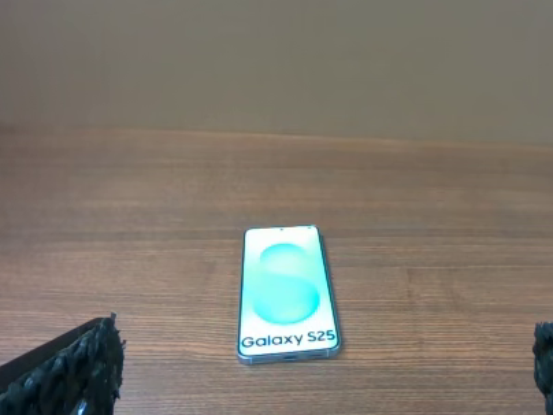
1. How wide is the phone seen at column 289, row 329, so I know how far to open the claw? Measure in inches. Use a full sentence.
The estimated width of the phone seen at column 289, row 329 is 2.8 inches.
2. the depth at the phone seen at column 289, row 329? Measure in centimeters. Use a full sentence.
The range from the camera to the phone seen at column 289, row 329 is 31.0 centimeters.
